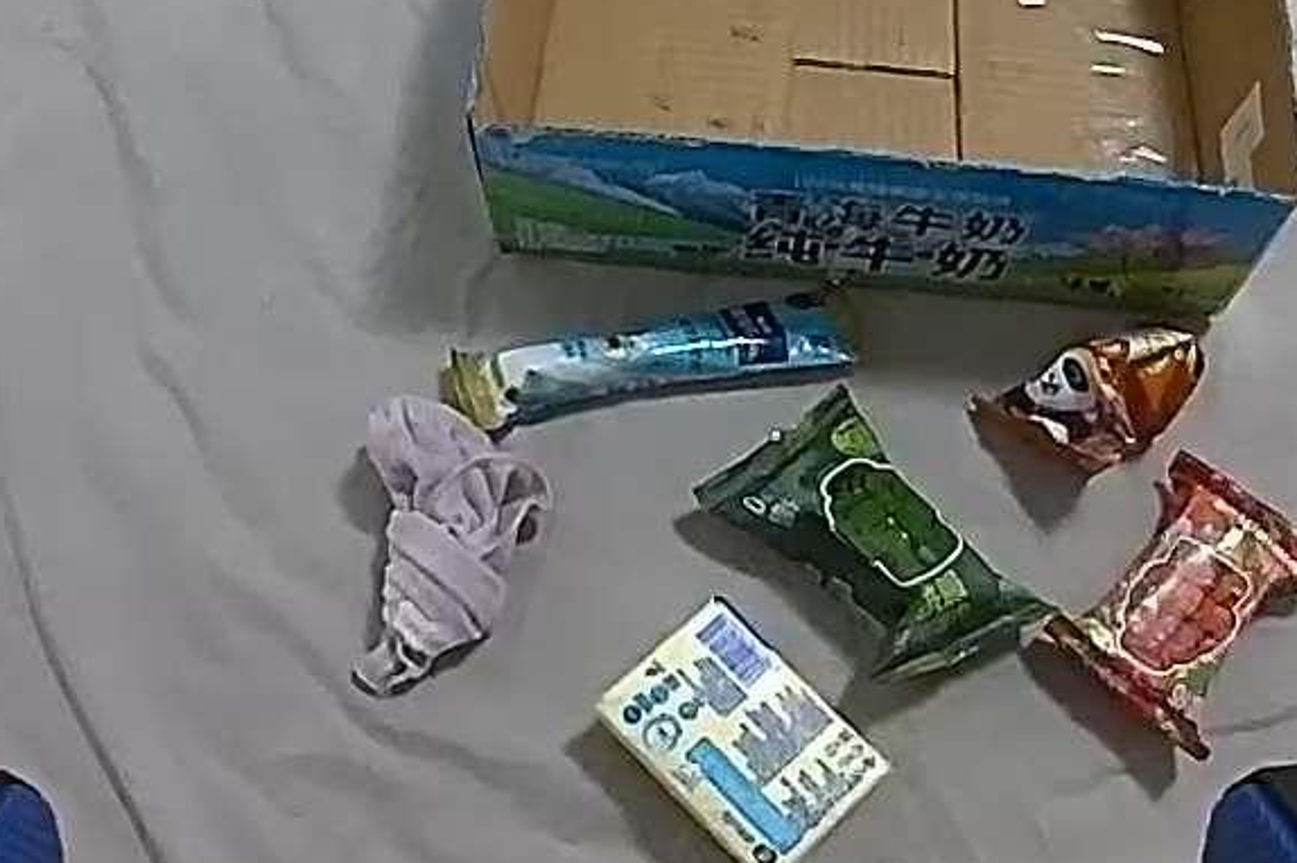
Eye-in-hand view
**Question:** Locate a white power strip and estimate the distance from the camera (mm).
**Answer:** no white power strip in view

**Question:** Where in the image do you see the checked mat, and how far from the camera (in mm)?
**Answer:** can't see any checked mat

**Question:** Point to the long pale blue tube-shaped wrapper, then give the depth in mm.
**Answer:** x=651, y=360, 564 millimeters

**Question:** Give the pixel coordinates of the flat white-and-blue printed packet.
**Answer:** x=737, y=739

**Question:** Does this frame include the dark green snack bag?
**Answer:** yes

